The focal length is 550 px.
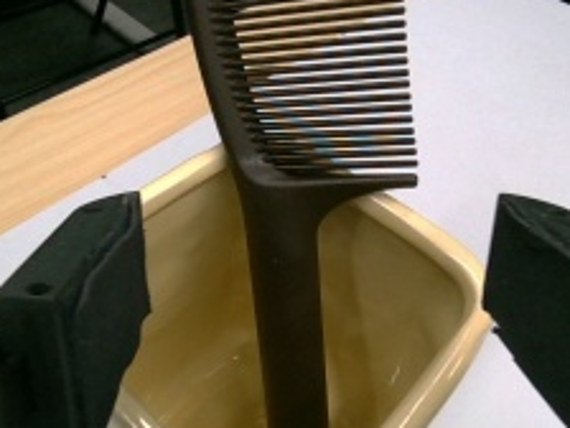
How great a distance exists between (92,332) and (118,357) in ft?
0.038

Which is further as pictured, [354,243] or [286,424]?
[354,243]

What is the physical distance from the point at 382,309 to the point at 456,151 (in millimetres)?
199

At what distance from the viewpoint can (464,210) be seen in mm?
295

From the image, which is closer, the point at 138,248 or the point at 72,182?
the point at 138,248

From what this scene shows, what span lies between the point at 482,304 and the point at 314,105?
53 millimetres

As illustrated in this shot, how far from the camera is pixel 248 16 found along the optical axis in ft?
0.378

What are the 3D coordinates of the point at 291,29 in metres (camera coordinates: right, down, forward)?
(0.001, -0.038, 0.115)

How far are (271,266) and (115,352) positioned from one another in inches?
1.74

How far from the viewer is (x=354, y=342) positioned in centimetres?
17.0

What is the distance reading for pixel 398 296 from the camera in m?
0.146

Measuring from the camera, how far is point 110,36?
4.869ft

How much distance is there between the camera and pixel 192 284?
0.543 ft

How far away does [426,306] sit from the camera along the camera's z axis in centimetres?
14.0

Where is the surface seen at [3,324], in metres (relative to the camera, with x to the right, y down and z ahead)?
(-0.036, 0.014, 0.069)

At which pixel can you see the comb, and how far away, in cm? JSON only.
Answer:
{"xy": [301, 182], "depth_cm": 11.4}

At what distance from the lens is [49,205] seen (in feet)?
0.973

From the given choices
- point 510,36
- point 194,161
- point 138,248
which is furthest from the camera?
point 510,36

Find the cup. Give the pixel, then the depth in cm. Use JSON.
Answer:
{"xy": [403, 347], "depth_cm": 15.4}
